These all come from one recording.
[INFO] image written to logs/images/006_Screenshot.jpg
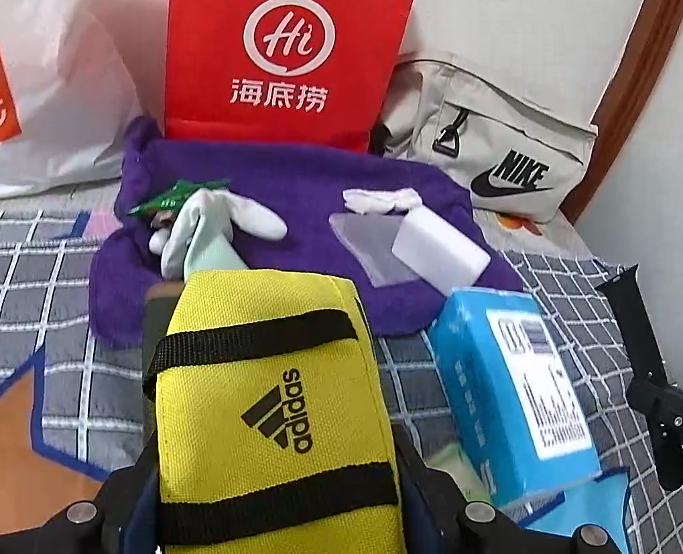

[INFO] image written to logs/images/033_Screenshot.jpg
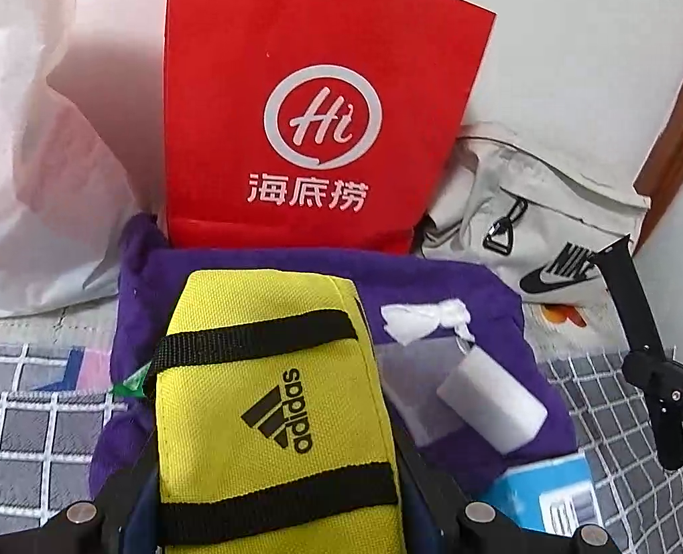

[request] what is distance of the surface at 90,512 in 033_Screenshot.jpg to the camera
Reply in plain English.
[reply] I'd say 6.1cm.
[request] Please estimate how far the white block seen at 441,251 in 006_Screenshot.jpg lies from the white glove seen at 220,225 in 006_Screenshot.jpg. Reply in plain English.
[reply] 18.2cm or so.
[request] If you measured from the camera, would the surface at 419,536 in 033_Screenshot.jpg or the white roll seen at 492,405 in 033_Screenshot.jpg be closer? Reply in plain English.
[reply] The surface at 419,536 in 033_Screenshot.jpg, it seems.
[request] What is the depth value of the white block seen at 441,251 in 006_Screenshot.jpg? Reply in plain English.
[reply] That's 34.3cm.
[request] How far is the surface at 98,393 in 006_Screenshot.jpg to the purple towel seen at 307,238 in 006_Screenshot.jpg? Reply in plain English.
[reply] Looks like 22.1cm.
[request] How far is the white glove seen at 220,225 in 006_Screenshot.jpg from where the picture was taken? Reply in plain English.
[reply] Its depth is about 27.2cm.
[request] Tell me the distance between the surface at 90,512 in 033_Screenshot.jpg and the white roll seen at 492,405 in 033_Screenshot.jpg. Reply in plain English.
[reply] I'd say 27.5cm.
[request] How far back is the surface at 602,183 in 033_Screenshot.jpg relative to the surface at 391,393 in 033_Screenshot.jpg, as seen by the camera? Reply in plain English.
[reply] Approximately 11.3cm.
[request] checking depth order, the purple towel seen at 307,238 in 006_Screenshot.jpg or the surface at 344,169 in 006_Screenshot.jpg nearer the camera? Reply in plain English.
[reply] The closer one is the purple towel seen at 307,238 in 006_Screenshot.jpg.
